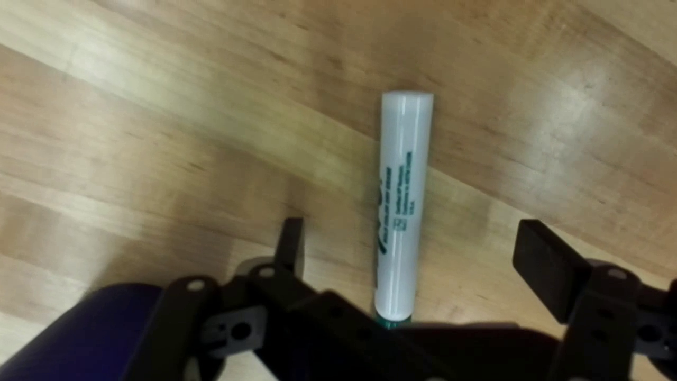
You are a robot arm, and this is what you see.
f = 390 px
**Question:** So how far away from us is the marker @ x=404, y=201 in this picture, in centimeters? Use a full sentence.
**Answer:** In this image, the depth of the marker @ x=404, y=201 is roughly 14.6 cm.

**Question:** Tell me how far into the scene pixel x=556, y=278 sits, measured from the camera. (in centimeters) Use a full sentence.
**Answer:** Pixel x=556, y=278 appears at a camera distance of 13.1 cm.

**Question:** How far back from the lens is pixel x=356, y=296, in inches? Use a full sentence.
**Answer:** Pixel x=356, y=296 appears at a camera distance of 7.0 in.

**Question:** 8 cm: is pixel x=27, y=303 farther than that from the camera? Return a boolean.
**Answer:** True

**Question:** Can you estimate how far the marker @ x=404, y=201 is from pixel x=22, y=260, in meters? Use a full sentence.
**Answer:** From pixel x=22, y=260 to the marker @ x=404, y=201 it is 0.157 m.

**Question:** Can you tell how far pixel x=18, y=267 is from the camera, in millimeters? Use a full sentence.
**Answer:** In camera coordinates, pixel x=18, y=267 has a depth of 160 mm.

